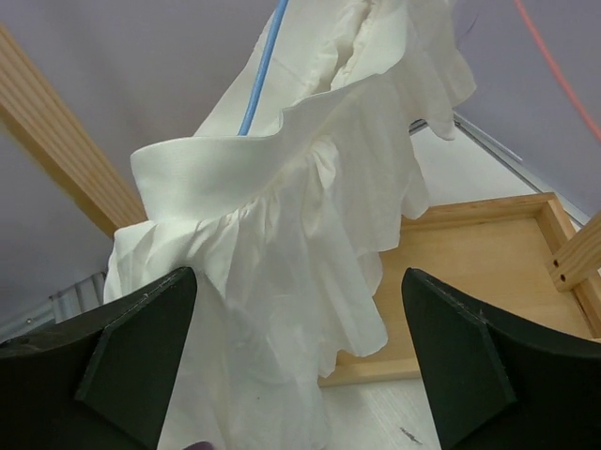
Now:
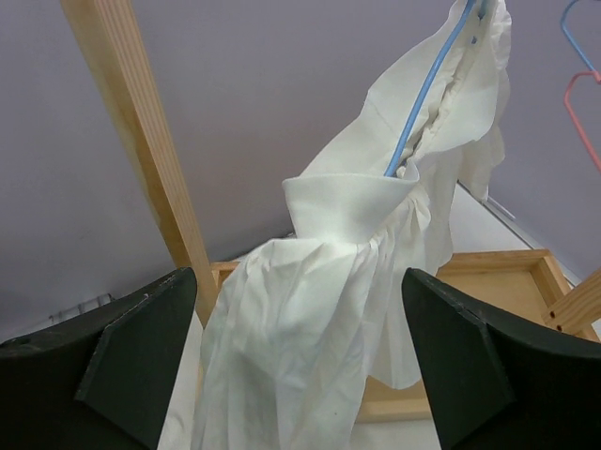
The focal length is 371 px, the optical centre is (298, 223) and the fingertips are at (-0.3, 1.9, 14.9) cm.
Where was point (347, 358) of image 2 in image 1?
[239, 343]
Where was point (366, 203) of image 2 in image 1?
[209, 170]
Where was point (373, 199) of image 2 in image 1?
[216, 164]
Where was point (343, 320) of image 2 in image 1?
[212, 304]
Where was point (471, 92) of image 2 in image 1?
[385, 16]
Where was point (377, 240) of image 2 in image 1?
[243, 210]
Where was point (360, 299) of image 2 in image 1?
[219, 280]
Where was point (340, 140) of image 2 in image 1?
[230, 95]
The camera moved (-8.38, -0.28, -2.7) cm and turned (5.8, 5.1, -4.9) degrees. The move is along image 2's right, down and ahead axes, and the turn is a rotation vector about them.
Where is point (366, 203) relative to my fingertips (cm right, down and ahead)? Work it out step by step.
Match in image 1: (209, 170)
Lens distortion: small
Without the rotation = (209, 170) rotated by (-5.8, -5.1, 4.9) degrees = (178, 198)
Parallax in x = 178 - 366 = -188 px
Pixels from centre = 178 - 298 = -120 px
Depth = (focal length * move right - pixels from centre * move ahead) / parallax = (371 * (-8.38) - (-120) * (-2.7)) / (-188) = (-3108.98 - 324) / (-188) = -3432.98 / (-188) = 18.3 cm
Right of the camera = (x - centre x) * depth / focal length = (366 - 298) * 18.3 / 371 = 3.4 cm
Down from the camera = (y - centre y) * depth / focal length = (203 - 223) * 18.3 / 371 = -1.0 cm
From the fingertips = (right, down, depth) - fingertips = (3.4, -1.0, 18.3) - (-0.3, 1.9, 14.9) = (3.7, -2.9, 3.4) cm
Between the fingers? no
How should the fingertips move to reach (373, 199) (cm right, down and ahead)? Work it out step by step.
Match in image 1: (216, 164)
Lens distortion: small
Without the rotation = (216, 164) rotated by (-5.8, -5.1, 4.9) degrees = (186, 193)
Parallax in x = 186 - 373 = -187 px
Pixels from centre = 186 - 298 = -112 px
Depth = (focal length * move right - pixels from centre * move ahead) / parallax = (371 * (-8.38) - (-112) * (-2.7)) / (-187) = (-3108.98 - 302.4) / (-187) = -3411.38 / (-187) = 18.2 cm
Right of the camera = (x - centre x) * depth / focal length = (373 - 298) * 18.2 / 371 = 3.7 cm
Down from the camera = (y - centre y) * depth / focal length = (199 - 223) * 18.2 / 371 = -1.2 cm
From the fingertips = (right, down, depth) - fingertips = (3.7, -1.2, 18.2) - (-0.3, 1.9, 14.9) = (4.0, -3.1, 3.3) cm
Between the fingers? no
